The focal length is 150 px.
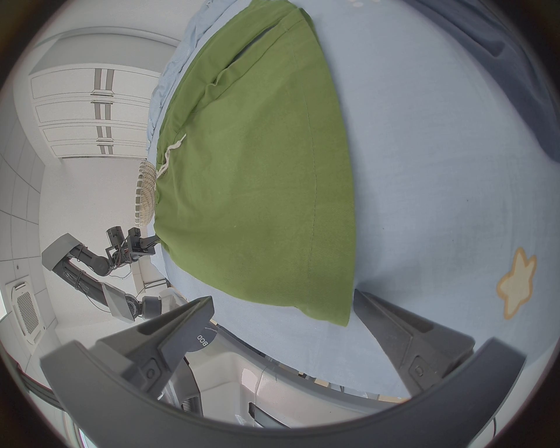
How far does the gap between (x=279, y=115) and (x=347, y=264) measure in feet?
0.359

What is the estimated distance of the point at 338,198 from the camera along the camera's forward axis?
0.259ft

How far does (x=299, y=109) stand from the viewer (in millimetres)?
85

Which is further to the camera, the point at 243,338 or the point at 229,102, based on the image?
the point at 243,338

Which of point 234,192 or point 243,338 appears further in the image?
point 243,338

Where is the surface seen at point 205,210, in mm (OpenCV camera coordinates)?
(-89, -16, 171)

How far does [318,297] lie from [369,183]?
0.237ft

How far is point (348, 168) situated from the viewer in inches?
2.99

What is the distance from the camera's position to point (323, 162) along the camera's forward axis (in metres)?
0.084

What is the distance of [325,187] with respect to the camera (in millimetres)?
84

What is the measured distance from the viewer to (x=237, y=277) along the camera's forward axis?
119 mm

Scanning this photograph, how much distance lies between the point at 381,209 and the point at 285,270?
2.74 inches

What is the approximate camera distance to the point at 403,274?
63 millimetres

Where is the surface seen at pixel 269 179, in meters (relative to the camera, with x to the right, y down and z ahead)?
(-0.007, -0.033, 0.110)

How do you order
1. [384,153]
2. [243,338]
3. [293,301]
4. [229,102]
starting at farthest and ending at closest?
[243,338]
[229,102]
[293,301]
[384,153]

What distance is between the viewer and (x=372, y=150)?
0.222ft

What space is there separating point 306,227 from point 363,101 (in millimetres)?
85

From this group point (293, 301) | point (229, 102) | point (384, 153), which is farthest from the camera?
point (229, 102)

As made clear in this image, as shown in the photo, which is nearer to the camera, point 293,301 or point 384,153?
point 384,153

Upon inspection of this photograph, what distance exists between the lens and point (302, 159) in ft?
0.302

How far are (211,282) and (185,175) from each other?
16.5 centimetres

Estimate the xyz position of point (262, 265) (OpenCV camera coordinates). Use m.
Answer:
(-0.013, 0.031, 0.110)

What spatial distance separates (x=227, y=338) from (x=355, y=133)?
29.8 cm
